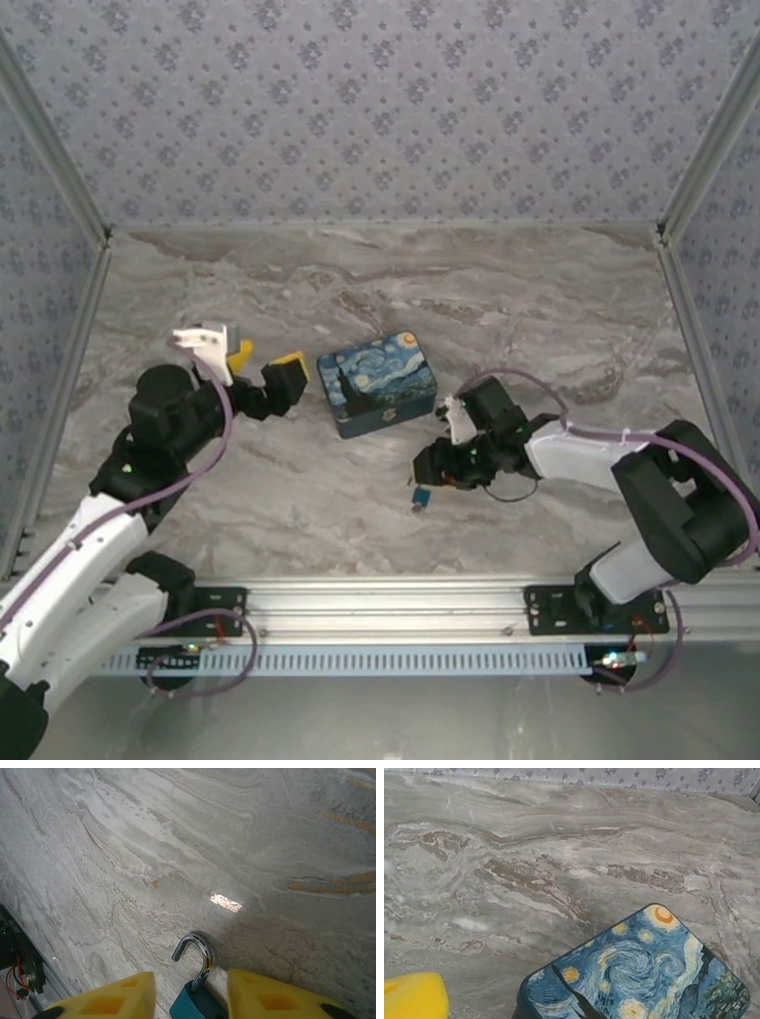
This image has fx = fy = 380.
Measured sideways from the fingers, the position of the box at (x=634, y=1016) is 0.4 centimetres right.
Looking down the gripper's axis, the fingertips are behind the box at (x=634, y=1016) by 13.3 centimetres.
